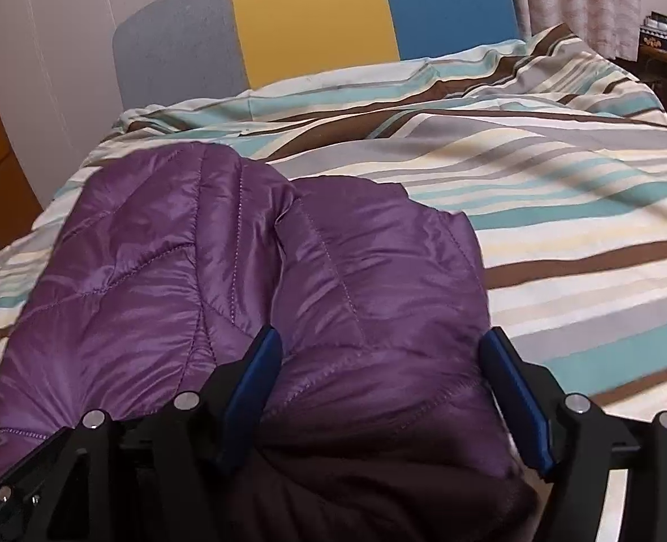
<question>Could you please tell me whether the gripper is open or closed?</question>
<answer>The gripper is open.</answer>
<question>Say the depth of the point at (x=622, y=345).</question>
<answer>Approx. 0.12 m.</answer>
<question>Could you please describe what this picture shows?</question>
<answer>A gripper with blue pads is positioned at a puffy, quilted purple item, possibly a jacket, lying on a bed with a striped cover, with a grey, yellow and blue headboard behind it.</answer>
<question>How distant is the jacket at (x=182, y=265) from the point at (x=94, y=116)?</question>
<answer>Approx. 1.41 m.</answer>
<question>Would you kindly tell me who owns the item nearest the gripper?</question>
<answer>Sorry, I can't tell from the photo.</answer>
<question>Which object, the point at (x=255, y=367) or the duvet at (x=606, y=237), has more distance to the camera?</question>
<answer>The duvet at (x=606, y=237).</answer>
